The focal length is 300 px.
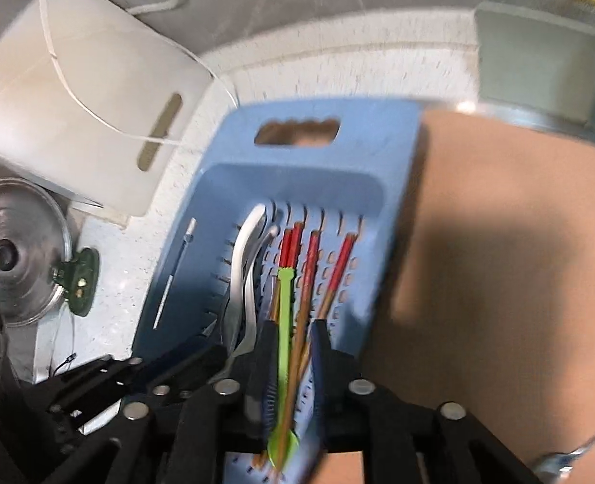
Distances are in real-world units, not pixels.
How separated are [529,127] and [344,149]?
0.18 metres

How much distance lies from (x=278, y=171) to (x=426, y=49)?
24.4 centimetres

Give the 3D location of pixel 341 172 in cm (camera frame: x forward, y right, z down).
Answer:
(18.0, 2.7, -4.3)

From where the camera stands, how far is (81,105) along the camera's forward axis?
29.4cm

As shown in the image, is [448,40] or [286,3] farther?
[286,3]

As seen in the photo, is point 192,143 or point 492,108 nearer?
point 492,108

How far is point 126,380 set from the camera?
13.6 centimetres

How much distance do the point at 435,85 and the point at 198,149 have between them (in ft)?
1.04

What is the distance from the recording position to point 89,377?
127mm

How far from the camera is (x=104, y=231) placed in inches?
18.49

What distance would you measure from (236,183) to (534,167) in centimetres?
24.3

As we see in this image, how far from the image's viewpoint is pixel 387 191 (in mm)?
158

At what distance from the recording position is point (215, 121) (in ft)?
1.31

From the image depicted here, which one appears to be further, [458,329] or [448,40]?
[448,40]

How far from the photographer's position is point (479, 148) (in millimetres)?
189

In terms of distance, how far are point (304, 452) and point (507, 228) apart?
0.609 ft

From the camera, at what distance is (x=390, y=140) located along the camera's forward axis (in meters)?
0.17

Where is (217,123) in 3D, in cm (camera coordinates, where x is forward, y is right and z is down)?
(39.4, -11.3, -17.0)

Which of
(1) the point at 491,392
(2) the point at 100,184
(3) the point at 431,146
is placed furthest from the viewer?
(2) the point at 100,184

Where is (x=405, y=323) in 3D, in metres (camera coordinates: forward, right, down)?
(0.181, 0.071, 0.053)

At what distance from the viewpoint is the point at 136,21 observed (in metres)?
0.32

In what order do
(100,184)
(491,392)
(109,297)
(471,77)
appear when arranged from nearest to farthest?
1. (491,392)
2. (471,77)
3. (100,184)
4. (109,297)

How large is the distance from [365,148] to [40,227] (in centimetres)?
61.2
